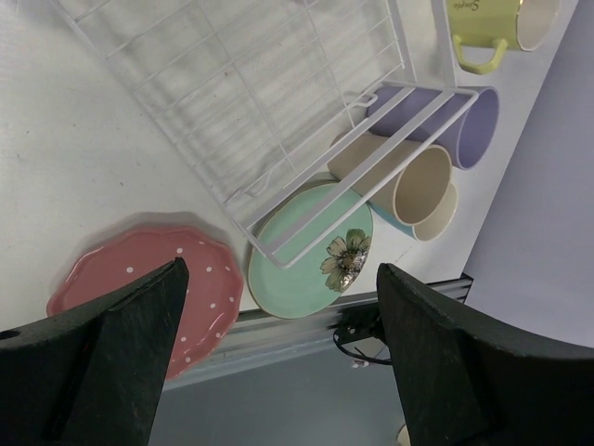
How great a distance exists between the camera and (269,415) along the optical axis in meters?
0.60

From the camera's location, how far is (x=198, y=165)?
1.206ft

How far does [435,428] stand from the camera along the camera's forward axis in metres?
0.09

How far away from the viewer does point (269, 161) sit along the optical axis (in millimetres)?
410

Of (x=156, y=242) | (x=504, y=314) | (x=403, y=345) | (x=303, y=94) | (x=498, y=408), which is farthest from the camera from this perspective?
(x=504, y=314)

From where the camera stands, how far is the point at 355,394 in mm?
734

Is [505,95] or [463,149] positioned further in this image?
[505,95]

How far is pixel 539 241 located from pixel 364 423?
0.54 meters

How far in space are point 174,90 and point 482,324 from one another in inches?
12.68

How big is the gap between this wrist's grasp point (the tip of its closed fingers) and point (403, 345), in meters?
0.06

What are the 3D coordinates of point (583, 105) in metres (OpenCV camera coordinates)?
(0.513, -0.214, 0.641)

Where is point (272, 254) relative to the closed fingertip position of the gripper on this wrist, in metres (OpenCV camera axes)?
(-0.015, 0.008, 0.171)

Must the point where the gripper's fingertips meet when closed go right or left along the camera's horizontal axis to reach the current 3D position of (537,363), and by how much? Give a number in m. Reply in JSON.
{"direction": "right", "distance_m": 0.040}

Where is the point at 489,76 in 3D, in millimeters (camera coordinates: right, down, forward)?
(305, -234, 565)

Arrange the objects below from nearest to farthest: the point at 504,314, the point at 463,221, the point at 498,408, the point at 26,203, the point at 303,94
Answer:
the point at 498,408 < the point at 26,203 < the point at 303,94 < the point at 463,221 < the point at 504,314

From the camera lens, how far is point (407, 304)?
109mm

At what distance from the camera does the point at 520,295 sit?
73.9 cm

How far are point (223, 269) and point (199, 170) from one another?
120mm

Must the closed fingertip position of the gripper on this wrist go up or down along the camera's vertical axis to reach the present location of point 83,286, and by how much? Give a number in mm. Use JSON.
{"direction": "down", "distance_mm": 40}

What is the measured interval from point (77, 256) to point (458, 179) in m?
0.58

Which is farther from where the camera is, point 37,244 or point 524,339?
point 37,244

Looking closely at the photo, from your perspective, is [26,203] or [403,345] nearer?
[403,345]

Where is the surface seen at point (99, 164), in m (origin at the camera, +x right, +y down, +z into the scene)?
(-0.173, -0.053, 0.318)

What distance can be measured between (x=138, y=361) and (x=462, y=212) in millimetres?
685

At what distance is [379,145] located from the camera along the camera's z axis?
1.287 ft

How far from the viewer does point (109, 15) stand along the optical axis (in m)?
0.28

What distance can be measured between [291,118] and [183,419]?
0.42 m
